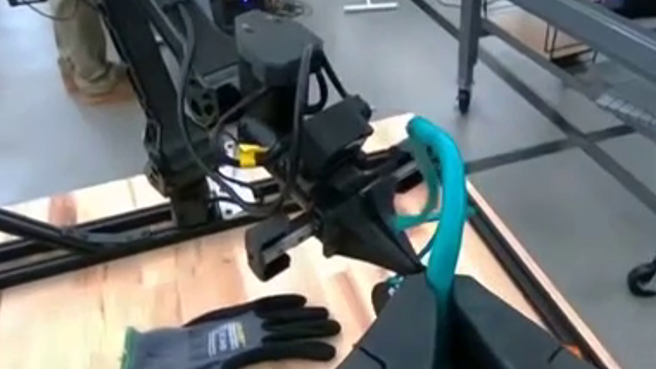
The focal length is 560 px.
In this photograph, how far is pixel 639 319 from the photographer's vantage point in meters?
1.525

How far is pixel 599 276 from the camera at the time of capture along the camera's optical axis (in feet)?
5.481

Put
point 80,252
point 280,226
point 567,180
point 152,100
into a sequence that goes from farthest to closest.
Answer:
point 567,180, point 80,252, point 152,100, point 280,226

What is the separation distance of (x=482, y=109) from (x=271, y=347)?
211.5cm

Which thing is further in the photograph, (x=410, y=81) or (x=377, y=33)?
(x=377, y=33)

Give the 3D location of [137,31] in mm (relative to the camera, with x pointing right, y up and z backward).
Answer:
(-207, 167, -644)

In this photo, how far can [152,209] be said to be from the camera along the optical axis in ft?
2.829

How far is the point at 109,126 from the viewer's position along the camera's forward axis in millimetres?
2677

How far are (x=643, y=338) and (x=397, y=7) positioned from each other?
2.664m

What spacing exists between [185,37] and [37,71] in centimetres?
309.8

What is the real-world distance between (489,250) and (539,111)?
6.335 ft

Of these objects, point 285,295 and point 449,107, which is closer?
point 285,295

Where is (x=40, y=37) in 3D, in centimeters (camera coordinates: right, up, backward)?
(-173.5, 89.4, -362.1)

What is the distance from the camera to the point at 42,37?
361.9 centimetres

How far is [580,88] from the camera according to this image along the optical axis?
5.744ft

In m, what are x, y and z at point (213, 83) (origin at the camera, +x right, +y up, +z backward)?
(-0.100, 0.089, -0.512)

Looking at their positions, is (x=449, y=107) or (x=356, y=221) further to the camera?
(x=449, y=107)

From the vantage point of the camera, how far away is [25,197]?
229.8cm

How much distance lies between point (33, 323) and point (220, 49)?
1.457 ft

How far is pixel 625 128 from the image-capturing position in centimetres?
231.1

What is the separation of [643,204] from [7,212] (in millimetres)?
1935

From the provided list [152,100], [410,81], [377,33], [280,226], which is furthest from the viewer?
[377,33]

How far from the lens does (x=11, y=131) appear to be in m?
2.725
